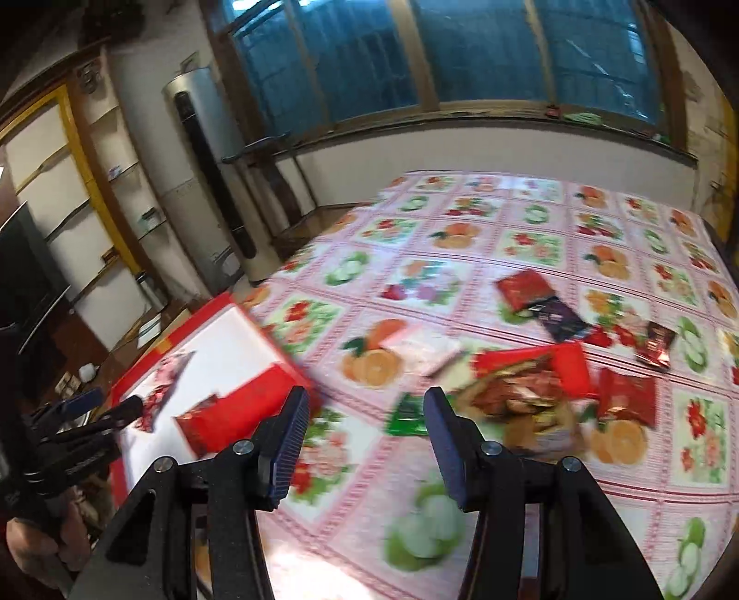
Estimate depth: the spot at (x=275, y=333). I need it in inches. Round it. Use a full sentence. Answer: The spot at (x=275, y=333) is at a depth of 14 in.
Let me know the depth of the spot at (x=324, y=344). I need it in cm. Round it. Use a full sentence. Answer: In camera coordinates, the spot at (x=324, y=344) has a depth of 32 cm.
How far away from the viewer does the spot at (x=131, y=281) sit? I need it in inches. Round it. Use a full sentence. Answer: The spot at (x=131, y=281) has a depth from the camera of 57 in.
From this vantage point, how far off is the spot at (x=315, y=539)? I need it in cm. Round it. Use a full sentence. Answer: The estimated depth of the spot at (x=315, y=539) from the camera is 16 cm.
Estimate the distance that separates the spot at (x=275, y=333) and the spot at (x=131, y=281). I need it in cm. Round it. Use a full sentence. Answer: A string stretched from the spot at (x=275, y=333) to the spot at (x=131, y=281) would measure 187 cm.
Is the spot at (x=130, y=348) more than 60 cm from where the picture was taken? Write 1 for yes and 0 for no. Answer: 1
